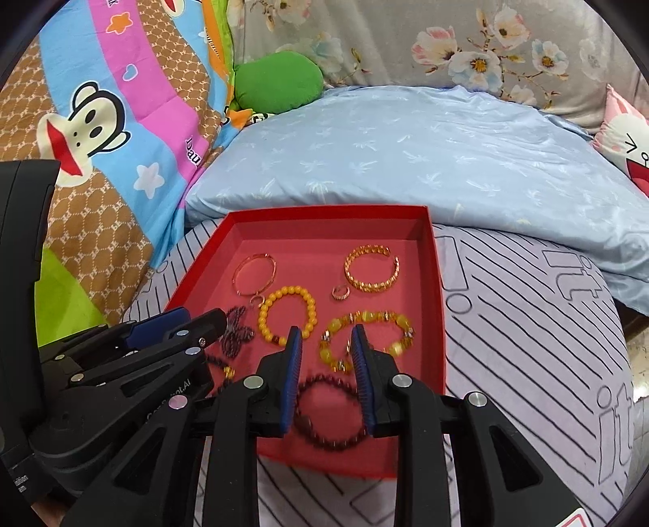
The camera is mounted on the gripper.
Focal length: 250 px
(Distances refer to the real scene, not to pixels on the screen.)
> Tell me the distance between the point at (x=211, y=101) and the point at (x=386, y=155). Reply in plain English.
About 47.6 cm apart.
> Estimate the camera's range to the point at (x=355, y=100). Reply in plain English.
I'd say 69.3 cm.
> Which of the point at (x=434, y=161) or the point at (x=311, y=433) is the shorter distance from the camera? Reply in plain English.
the point at (x=311, y=433)
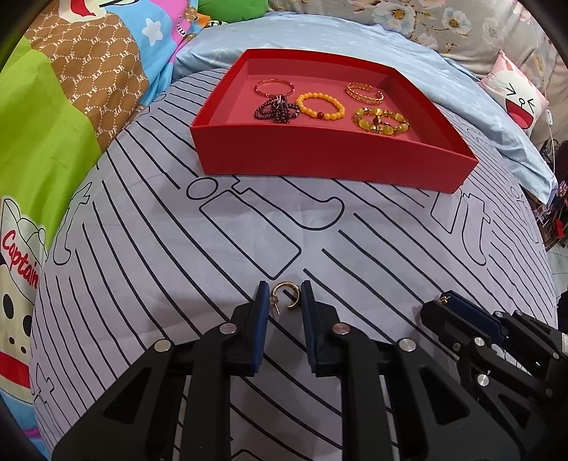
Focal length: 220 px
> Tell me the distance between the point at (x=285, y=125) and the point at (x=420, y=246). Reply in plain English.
About 13.1 cm apart.
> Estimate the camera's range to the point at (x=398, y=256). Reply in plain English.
I'd say 14.0 cm.
